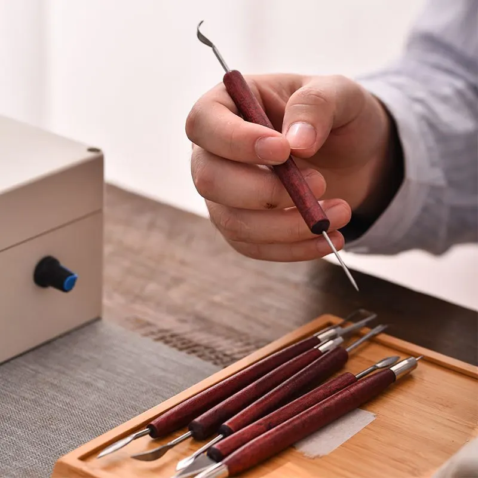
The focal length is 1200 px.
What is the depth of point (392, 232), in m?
0.82
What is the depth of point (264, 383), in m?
0.57
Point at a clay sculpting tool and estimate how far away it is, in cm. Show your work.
Location: (233, 385)
Opposite edges: (97, 457), (374, 313)
Apparent size = sqrt((374 - 97)**2 + (457 - 313)**2) = 312 px
True size ~ 14.7 cm
Depth = focal length * true size / apparent size = 1200 * 14.7 / 312 = 56.5 cm
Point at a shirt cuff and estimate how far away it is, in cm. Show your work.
Location: (412, 171)
Opposite edges: (394, 252), (405, 80)
Apparent size = sqrt((405 - 394)**2 + (252 - 80)**2) = 172 px
True size ~ 11.8 cm
Depth = focal length * true size / apparent size = 1200 * 11.8 / 172 = 82.3 cm
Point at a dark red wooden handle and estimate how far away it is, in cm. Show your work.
Location: (307, 422)
Opposite edges: (227, 466), (393, 373)
Apparent size = sqrt((393 - 227)**2 + (466 - 373)**2) = 190 px
True size ~ 8.6 cm
Depth = focal length * true size / apparent size = 1200 * 8.6 / 190 = 54.3 cm
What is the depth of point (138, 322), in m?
0.70
